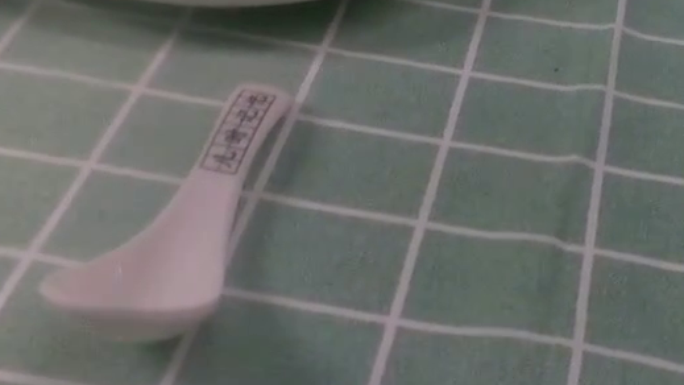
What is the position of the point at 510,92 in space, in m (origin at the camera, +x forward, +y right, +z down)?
(0.388, 0.055, -0.033)

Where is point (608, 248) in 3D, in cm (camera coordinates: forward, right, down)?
(33.0, 7.5, 1.5)

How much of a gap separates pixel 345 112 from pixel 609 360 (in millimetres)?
124

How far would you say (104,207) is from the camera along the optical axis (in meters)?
0.342

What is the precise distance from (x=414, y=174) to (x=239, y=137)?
52 mm

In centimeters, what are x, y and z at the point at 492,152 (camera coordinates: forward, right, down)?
(36.3, 4.6, -1.2)

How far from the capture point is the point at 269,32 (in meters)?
0.412

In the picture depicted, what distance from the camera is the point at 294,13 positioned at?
0.422 metres

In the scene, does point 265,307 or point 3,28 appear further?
point 3,28

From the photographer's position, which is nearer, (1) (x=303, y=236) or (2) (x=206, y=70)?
(1) (x=303, y=236)

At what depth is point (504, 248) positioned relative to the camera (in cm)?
33.0

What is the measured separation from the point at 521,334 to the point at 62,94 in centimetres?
16.5

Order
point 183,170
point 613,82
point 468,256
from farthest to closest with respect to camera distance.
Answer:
1. point 613,82
2. point 183,170
3. point 468,256

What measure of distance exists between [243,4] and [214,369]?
0.145m

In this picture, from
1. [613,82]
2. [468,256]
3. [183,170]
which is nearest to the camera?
[468,256]

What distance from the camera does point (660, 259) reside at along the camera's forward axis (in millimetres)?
327

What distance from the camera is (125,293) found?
29.1cm

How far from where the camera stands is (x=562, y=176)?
35.5 centimetres

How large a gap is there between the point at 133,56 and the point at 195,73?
21 millimetres

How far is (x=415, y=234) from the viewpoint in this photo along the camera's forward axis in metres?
0.335

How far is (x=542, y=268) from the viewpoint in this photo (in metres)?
0.324

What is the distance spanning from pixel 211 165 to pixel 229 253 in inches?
1.14

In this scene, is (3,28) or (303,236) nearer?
(303,236)
